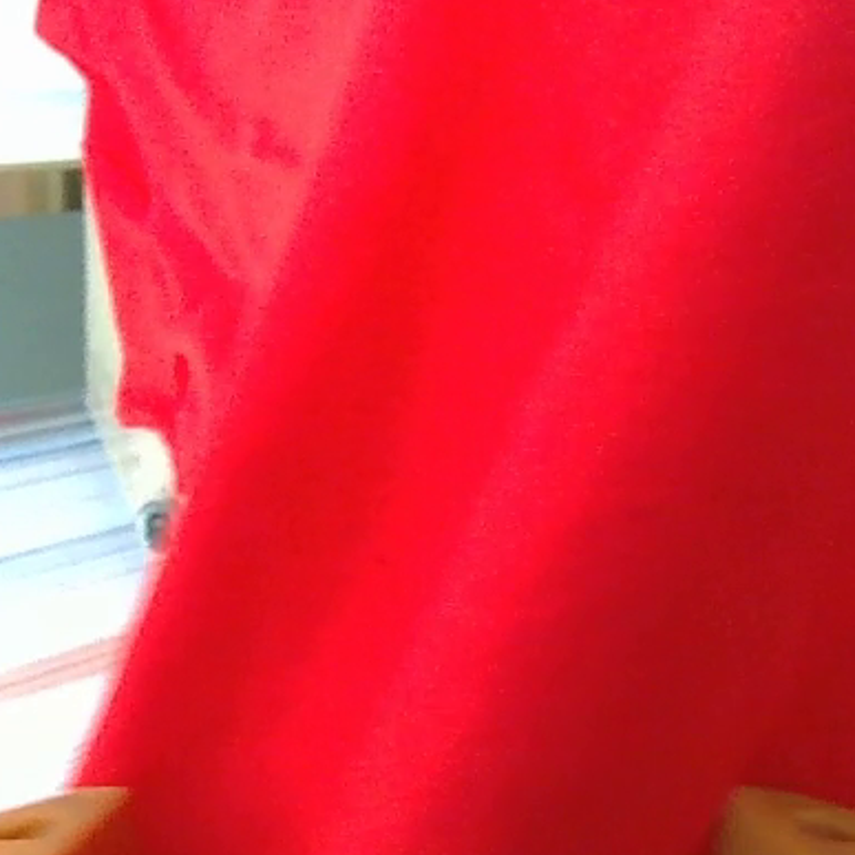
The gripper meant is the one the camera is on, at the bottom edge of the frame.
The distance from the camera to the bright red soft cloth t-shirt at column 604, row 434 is 2.9 inches.
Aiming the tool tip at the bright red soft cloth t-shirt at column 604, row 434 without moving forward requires 0.6 inches right and 1.8 inches up.
